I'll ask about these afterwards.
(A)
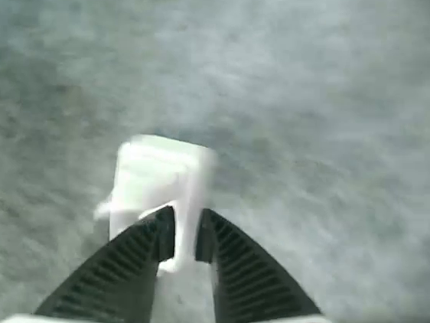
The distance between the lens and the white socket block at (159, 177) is 14 centimeters.
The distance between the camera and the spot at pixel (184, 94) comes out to 14 centimeters.
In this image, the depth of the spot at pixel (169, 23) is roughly 13 centimeters.
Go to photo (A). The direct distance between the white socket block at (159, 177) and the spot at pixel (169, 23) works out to 6 centimeters.
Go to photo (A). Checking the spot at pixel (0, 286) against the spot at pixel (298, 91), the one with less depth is the spot at pixel (298, 91).
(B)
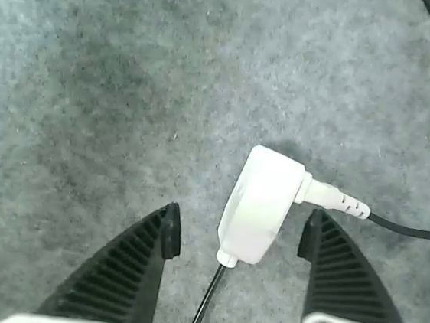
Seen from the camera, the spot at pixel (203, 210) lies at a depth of 18 centimeters.
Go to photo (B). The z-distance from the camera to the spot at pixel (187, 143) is 18 centimeters.
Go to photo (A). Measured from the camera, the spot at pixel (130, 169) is 14 centimeters away.
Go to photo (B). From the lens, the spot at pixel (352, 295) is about 9 centimeters away.
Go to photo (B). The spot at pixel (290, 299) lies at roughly 18 centimeters from the camera.
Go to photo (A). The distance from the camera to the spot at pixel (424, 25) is 13 centimeters.
